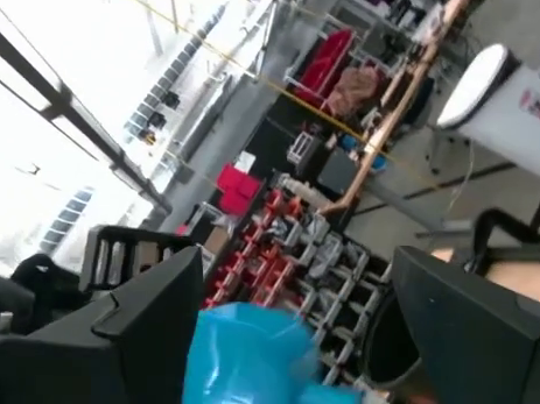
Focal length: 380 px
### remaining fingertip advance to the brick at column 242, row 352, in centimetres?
0.9 centimetres

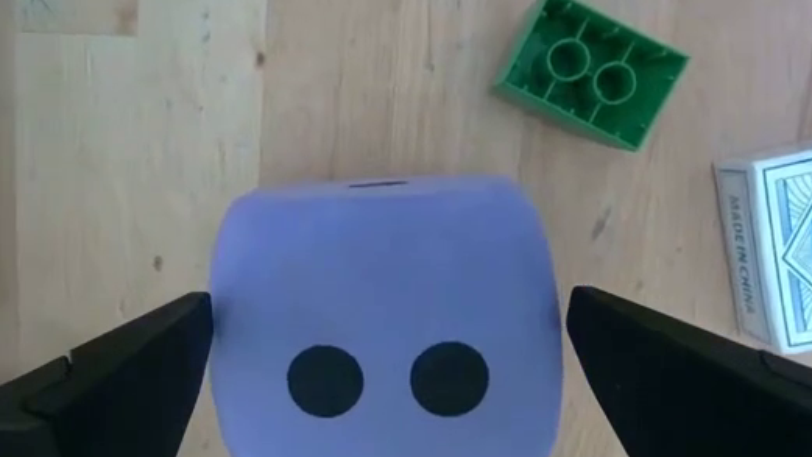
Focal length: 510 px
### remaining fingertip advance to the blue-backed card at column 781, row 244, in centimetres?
5.2 centimetres

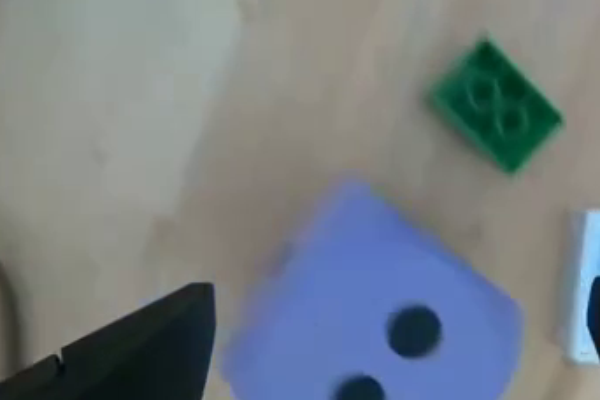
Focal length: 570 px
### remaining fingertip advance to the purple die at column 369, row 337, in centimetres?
5.2 centimetres

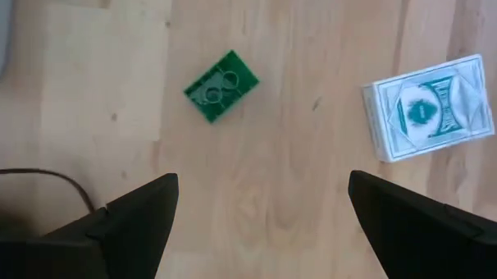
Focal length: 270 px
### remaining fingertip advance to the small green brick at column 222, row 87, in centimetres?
9.7 centimetres

